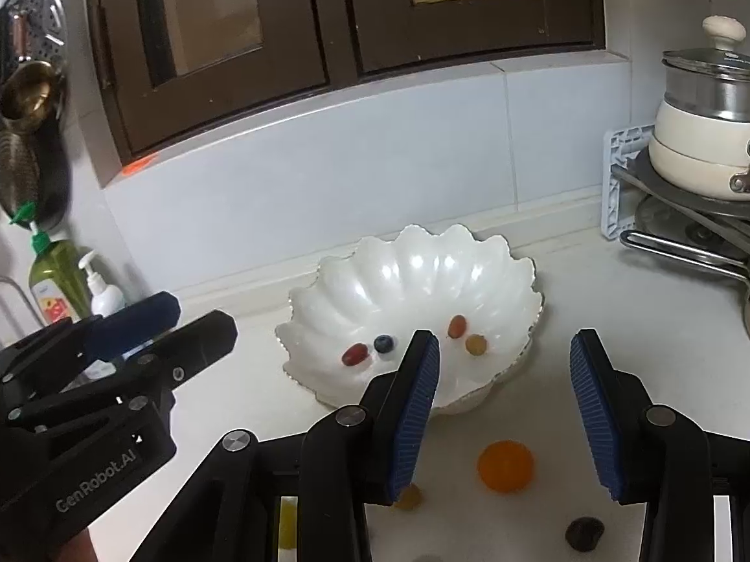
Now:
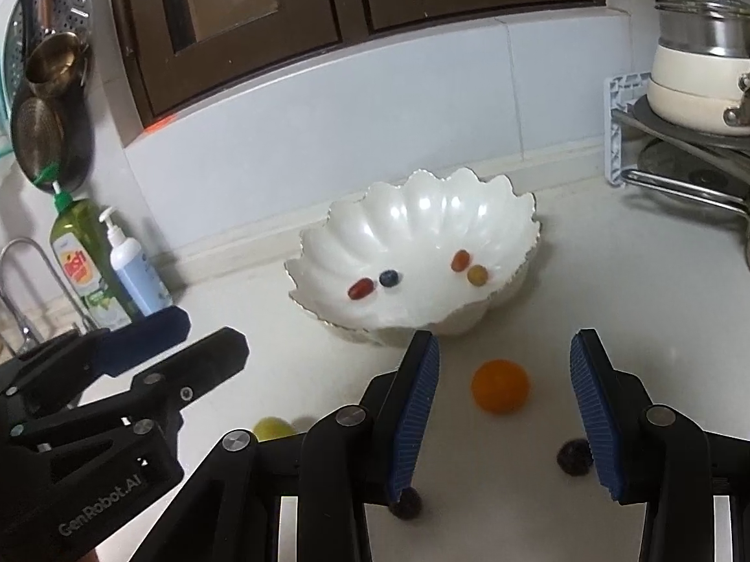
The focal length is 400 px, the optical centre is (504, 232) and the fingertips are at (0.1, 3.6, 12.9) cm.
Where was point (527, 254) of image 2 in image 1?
[530, 330]
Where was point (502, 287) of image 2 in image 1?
[505, 366]
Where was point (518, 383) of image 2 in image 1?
[523, 463]
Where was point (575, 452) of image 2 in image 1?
[582, 529]
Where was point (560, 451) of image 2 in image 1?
[568, 529]
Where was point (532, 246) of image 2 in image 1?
[534, 321]
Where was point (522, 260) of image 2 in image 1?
[526, 338]
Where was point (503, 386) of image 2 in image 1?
[511, 470]
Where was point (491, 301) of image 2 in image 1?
[495, 382]
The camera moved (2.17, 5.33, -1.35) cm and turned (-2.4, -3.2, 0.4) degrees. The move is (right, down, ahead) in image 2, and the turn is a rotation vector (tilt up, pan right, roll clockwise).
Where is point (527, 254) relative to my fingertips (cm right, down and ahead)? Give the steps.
Same point in image 1: (530, 330)
Lens distortion: small
With the camera's turn undone = (530, 330) rotated by (2.4, 3.2, -0.4) degrees = (553, 313)
Parallax in y = 313 - 254 = 59 px
Pixels from centre = 313 - 232 = 81 px
Depth = (focal length * move down - pixels from centre * move ahead) / parallax = (400 * 5.33 - 81 * (-1.35)) / 59 = (2132 - (-109.35)) / 59 = 2241.35 / 59 = 38.0 cm
Right of the camera = (x - centre x) * depth / focal length = (527 - 504) * 38.0 / 400 = 2.2 cm
Down from the camera = (y - centre y) * depth / focal length = (254 - 232) * 38.0 / 400 = 2.1 cm
Offset = (right, down, depth) - fingertips = (2.2, 2.1, 38.0) - (0.1, 3.6, 12.9) = (2.1, -1.5, 25.1) cm
If I closed now, would that point be between the fingertips? no
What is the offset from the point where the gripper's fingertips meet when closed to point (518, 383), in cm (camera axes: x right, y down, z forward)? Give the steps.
Same point in image 1: (523, 463)
Lens distortion: too large to triangulate
Depth by eye ≈ 29.3 cm
Right of the camera ≈ 1.1 cm
Down from the camera ≈ 11.7 cm
Offset = (right, down, depth) - fingertips = (1.1, 11.7, 29.3) - (0.1, 3.6, 12.9) = (1.0, 8.1, 16.4) cm
If I closed now, would that point be between the fingertips? no
